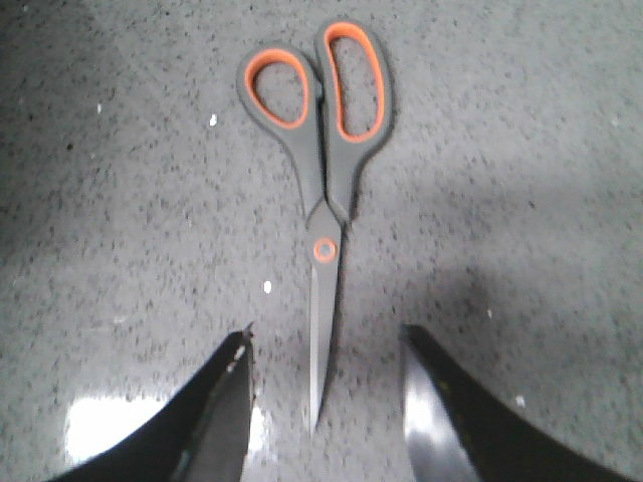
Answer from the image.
The approach depth from the fingertips to the scissors is about 13.9cm.
The gripper is lined up with the scissors once it moves 0.3cm to the right and 2.1cm up.
